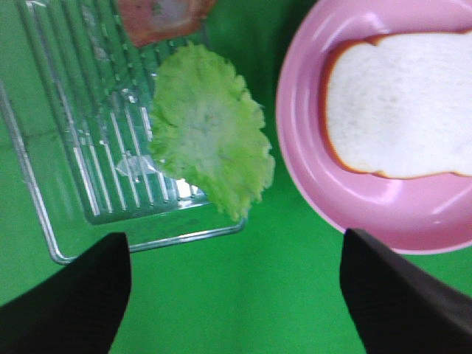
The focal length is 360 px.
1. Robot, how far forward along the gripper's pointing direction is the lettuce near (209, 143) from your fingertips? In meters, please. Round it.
Approximately 0.13 meters
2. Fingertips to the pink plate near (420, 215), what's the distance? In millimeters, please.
Approximately 222 millimeters
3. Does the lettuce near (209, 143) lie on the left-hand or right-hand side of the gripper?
Left
